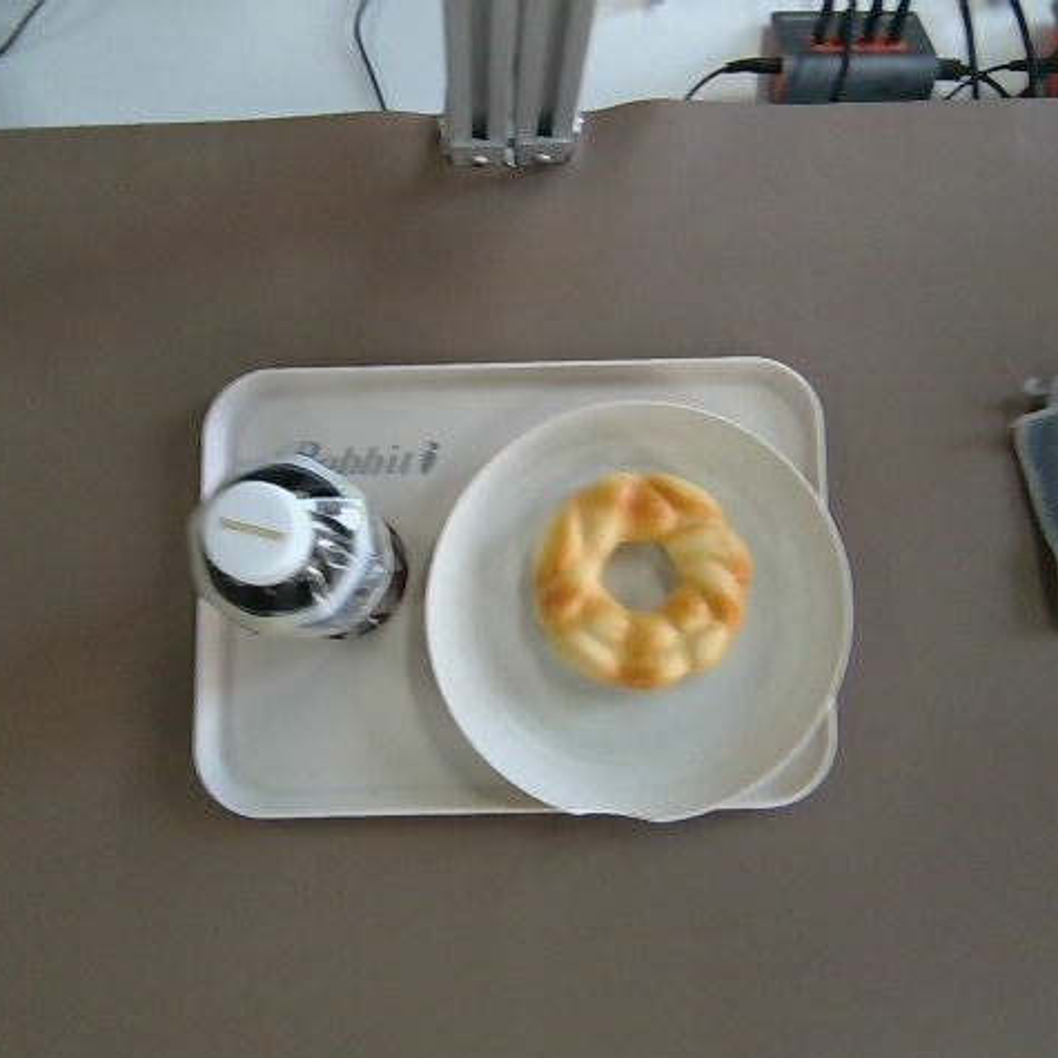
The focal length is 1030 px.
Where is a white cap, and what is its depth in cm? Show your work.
Pixel: (257, 533)
Endpoints: (203, 533), (312, 533)
Span in pixels = 312 - 203 = 109 px
Actual span: about 3.8 cm
Distance = focal length * actual span / span in pixels = 1030 * 3.8 / 109 = 35.9 cm
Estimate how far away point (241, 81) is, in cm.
66.0
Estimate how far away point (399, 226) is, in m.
0.53
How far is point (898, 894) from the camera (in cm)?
49.2
